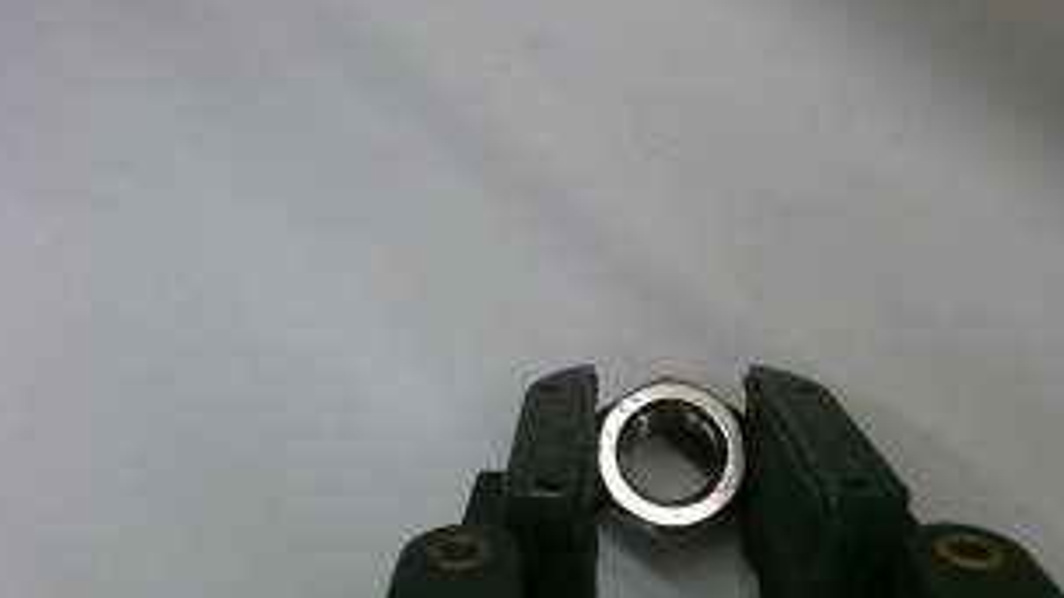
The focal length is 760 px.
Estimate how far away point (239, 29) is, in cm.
14.5
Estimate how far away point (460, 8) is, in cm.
14.6
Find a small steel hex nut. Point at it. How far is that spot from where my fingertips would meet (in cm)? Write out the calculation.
Where the fingertips would meet: at (667, 428), depth: about 11.2 cm
Small steel hex nut: at (666, 410), depth: about 9.6 cm
Ahead = object depth - fingertip depth = 9.6 - 11.2 = -1.6 cm
Right of the fingertips: about -0.1 cm
Down from the fingertips: about -0.3 cm
Total distance = sqrt(ahead^2 + right^2 + down^2) = sqrt((-1.6)^2 + (-0.1)^2 + (-0.3)^2) = 1.6 cm
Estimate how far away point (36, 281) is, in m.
0.126
